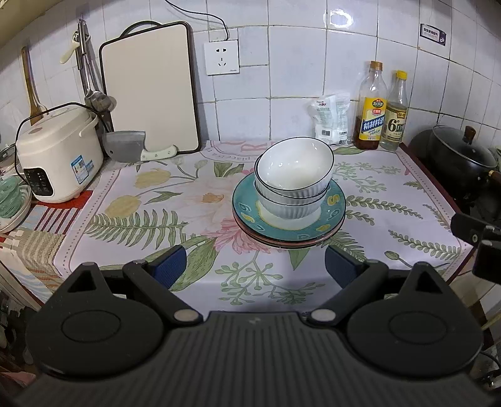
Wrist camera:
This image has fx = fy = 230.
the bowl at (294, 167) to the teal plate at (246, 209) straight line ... 11 cm
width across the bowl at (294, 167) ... 12 cm
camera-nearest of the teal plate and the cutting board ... the teal plate
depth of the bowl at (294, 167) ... 38 cm
